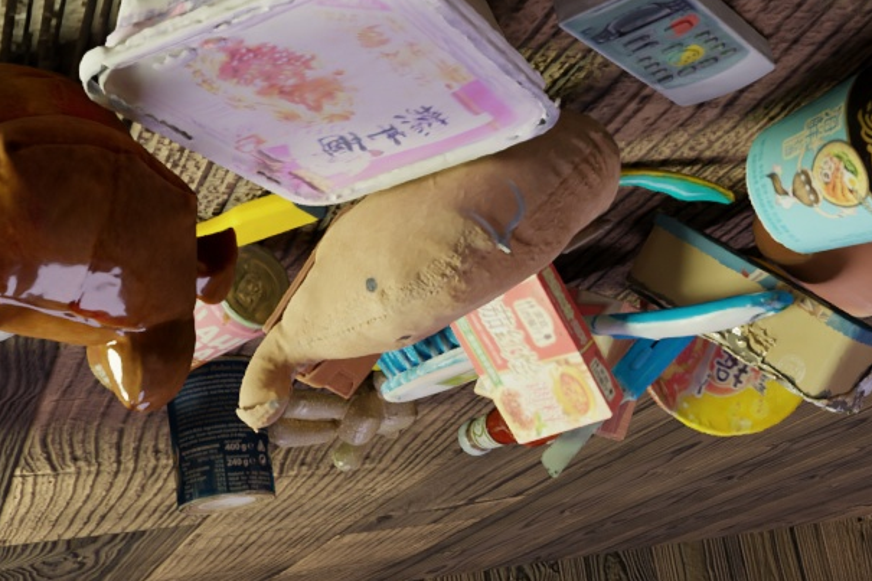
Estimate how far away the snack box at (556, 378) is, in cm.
95.1
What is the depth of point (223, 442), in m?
0.99
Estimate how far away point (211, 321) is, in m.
0.80
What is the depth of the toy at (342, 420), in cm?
110.8
